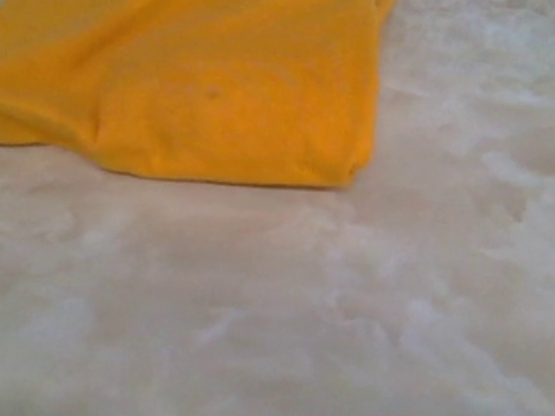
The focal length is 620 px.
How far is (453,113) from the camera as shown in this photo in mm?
279

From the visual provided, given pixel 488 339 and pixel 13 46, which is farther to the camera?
pixel 13 46

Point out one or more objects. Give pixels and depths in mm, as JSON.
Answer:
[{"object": "pale marbled tabletop", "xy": [301, 343], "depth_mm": 185}, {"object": "mustard-orange cloth t-shirt", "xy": [176, 44], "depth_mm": 237}]

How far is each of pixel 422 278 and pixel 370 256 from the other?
0.019 metres

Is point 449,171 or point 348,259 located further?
point 449,171

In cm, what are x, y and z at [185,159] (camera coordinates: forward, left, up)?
(22.8, 3.4, 1.8)

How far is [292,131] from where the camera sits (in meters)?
0.216

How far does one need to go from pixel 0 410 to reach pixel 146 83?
0.121m

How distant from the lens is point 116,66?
0.236 m

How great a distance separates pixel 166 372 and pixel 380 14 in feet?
0.680

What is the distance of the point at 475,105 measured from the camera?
28.4cm

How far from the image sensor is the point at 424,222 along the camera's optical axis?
22.6 centimetres

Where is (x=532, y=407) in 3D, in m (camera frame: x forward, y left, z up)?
(0.170, -0.071, -0.055)

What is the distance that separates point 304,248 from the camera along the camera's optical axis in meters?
0.215

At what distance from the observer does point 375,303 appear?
19.7 cm

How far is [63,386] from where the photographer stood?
0.171m

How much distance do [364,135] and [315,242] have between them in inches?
1.59

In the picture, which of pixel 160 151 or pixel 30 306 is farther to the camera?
pixel 160 151
